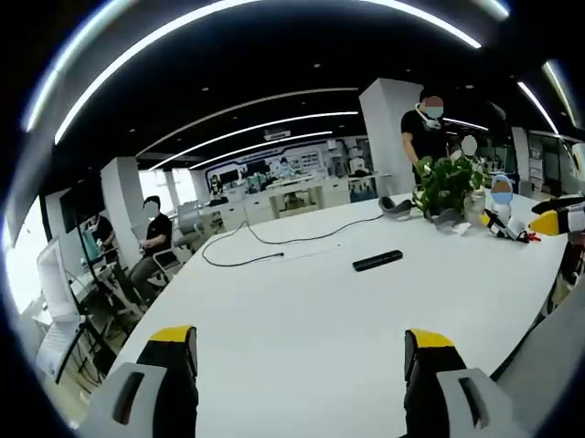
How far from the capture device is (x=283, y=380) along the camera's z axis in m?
0.231

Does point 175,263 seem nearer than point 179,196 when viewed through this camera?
Yes

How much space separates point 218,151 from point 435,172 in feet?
18.464

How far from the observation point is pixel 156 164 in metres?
3.791

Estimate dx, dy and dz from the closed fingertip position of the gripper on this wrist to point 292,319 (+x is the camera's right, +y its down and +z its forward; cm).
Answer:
(-1.5, 12.9, 24.5)

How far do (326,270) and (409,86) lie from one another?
3.171m

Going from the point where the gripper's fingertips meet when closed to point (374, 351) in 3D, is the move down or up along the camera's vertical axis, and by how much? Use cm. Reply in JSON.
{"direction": "down", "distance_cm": 14.0}

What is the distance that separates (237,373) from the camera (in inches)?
9.84

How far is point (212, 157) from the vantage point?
495.4cm

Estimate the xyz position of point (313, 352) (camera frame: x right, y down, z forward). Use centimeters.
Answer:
(2.1, 20.2, 27.9)

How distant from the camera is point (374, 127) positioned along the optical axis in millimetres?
2672

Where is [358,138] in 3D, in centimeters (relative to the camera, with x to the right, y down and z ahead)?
(164.0, -271.2, 489.5)

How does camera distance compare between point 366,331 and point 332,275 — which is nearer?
point 366,331

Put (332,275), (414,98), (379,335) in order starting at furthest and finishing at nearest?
(414,98) > (332,275) > (379,335)

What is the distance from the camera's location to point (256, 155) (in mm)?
5006

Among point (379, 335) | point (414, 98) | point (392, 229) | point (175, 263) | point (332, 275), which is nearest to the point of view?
point (379, 335)

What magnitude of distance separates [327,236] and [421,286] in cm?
45.6

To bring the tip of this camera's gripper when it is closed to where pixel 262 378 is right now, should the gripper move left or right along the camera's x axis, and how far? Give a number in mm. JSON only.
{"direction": "left", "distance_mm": 59}

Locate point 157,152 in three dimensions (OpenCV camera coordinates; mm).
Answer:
(-3675, -2042, 3594)

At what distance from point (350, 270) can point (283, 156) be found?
4995mm

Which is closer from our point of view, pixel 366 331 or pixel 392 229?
pixel 366 331

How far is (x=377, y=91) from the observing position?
2.132 m

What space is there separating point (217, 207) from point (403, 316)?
282.4cm

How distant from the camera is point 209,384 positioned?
0.733 feet

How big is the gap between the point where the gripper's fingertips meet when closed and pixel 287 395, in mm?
203

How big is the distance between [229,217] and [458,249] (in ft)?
8.917

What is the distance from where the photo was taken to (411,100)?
6.719ft
